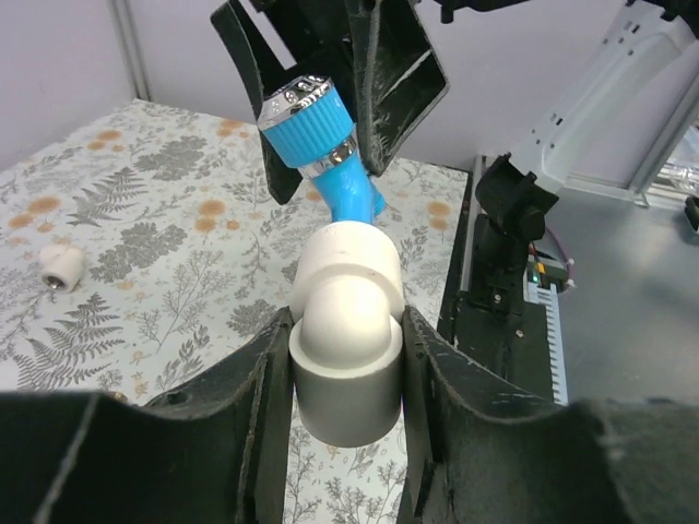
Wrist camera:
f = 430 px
(1) Next: overall length of the white elbow fitting at (x=347, y=305). Use cm. Number only.
Solution: 7.2
(2) The white elbow fitting at (x=347, y=305) less wide than 5 centimetres? True or false?
Solution: true
(3) What distance separates the bright blue faucet at (x=307, y=124) from the camera? Use cm. Number only.
Solution: 18.2
(4) What distance separates the white elbow fitting at (x=347, y=305) from the camera? Use cm. Number only.
Solution: 12.0
